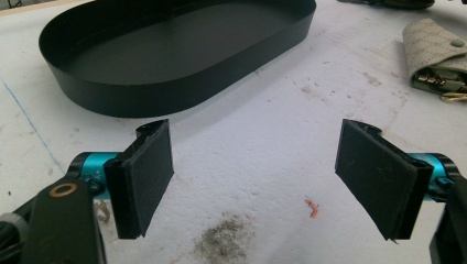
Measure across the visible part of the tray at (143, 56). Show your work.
Actual size ~ 19.7 cm
Edges: (45, 58), (272, 58)
Size in the image = 272 - 45 = 227 px
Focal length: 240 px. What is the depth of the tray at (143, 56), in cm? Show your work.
Depth = focal length * actual size / size in the image = 240 * 19.7 / 227 = 20.8 cm
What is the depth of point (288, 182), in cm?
15.0
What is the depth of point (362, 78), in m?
0.238
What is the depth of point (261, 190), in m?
0.144
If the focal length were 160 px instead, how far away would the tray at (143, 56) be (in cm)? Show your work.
Depth = focal length * actual size / size in the image = 160 * 19.7 / 227 = 13.9 cm
